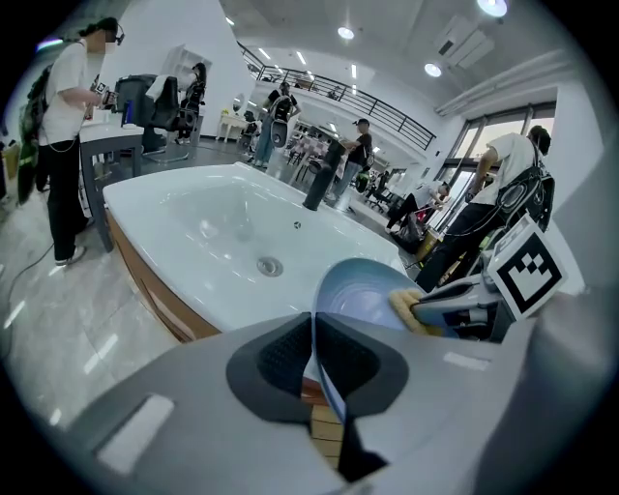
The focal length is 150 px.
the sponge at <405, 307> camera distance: 0.19 m.
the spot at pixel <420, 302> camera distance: 0.18 m.
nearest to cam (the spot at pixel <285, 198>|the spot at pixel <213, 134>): The spot at pixel <285, 198>.
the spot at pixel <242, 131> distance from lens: 3.06 m.
